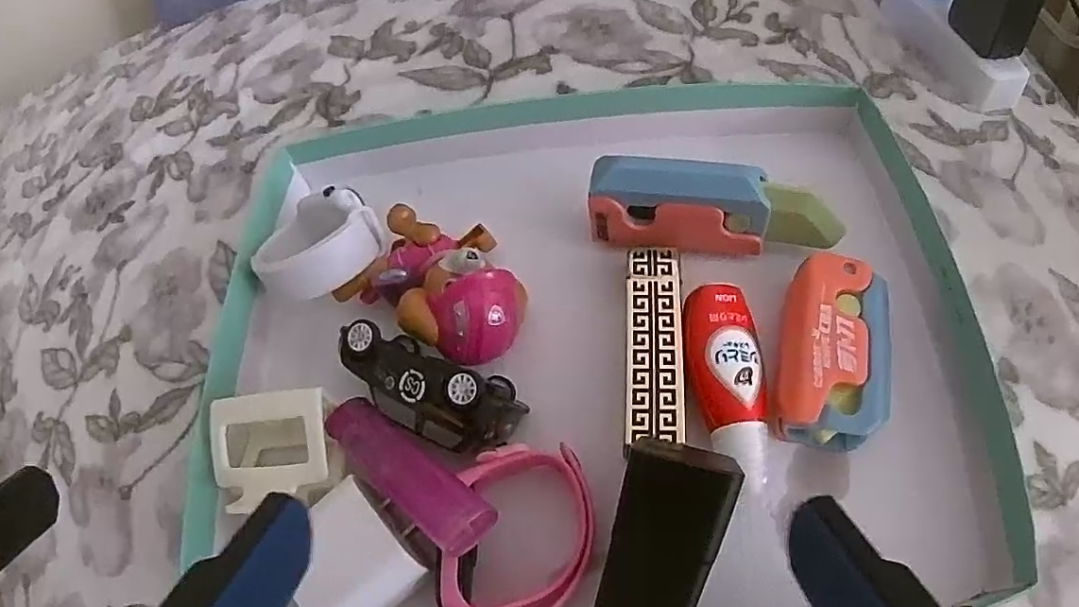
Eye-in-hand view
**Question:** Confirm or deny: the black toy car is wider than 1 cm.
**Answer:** yes

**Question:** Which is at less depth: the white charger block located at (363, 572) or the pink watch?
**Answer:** the white charger block

